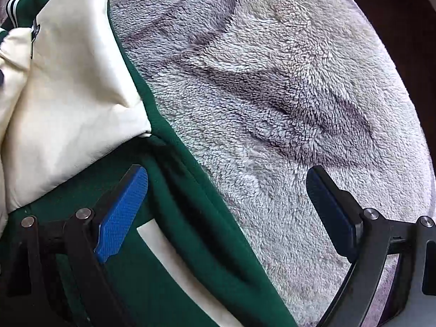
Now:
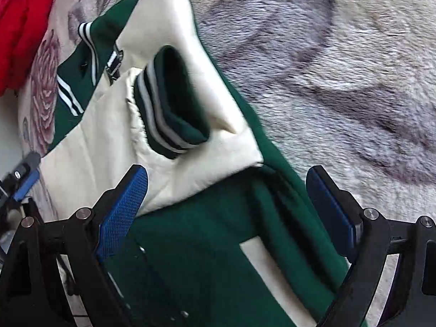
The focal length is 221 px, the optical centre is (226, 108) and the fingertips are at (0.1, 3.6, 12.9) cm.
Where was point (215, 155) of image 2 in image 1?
[106, 126]
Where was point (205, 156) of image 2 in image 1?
[97, 128]
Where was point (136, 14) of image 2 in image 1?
out of view
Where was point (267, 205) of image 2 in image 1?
[158, 182]
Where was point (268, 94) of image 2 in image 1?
[164, 73]
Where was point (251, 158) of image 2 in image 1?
[140, 128]
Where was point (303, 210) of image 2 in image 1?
[193, 187]
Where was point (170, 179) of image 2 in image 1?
[62, 152]
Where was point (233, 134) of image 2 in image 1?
[125, 107]
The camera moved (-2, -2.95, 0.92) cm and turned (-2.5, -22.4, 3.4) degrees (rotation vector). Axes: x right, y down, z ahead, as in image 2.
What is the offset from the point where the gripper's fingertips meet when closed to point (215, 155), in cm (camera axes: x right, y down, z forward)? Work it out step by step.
In image 1: (106, 126)
Lens distortion: large, but it has little effect on this depth
Corrected for the turn = (106, 126) rotated by (2.5, 22.4, -3.4) degrees = (203, 119)
Disparity in y = 119 - 155 = -36 px
Pixels from centre = 119 - 108 = 11 px
Depth = (focal length · move down - pixels from centre · move ahead) / disparity = (221 · (-2.95) - 11 · 0.92) / (-36) = (-651.95 - 10.12) / (-36) = -662.07 / (-36) = 18.4 cm
Right of the camera = (x - centre x) · depth / focal length = (215 - 226) · 18.4 / 221 = -0.9 cm
Down from the camera = (y - centre y) · depth / focal length = (155 - 108) · 18.4 / 221 = 3.9 cm
Offset = (right, down, depth) - fingertips = (-0.9, 3.9, 18.4) - (0.1, 3.6, 12.9) = (-1.0, 0.3, 5.5) cm
Between the fingers? no
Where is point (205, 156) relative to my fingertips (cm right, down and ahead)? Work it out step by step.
In image 1: (97, 128)
Lens distortion: large, but it has little effect on this depth
Corrected for the turn = (97, 128) rotated by (2.5, 22.4, -3.4) degrees = (197, 121)
Disparity in y = 121 - 156 = -35 px
Pixels from centre = 121 - 108 = 13 px
Depth = (focal length · move down - pixels from centre · move ahead) / disparity = (221 · (-2.95) - 13 · 0.92) / (-35) = (-651.95 - 11.96) / (-35) = -663.91 / (-35) = 19.0 cm
Right of the camera ≈ -1.8 cm
Down from the camera ≈ 4.3 cm
Offset = (right, down, depth) - fingertips = (-1.8, 4.3, 19.0) - (0.1, 3.6, 12.9) = (-1.9, 0.7, 6.1) cm
Between the fingers? no
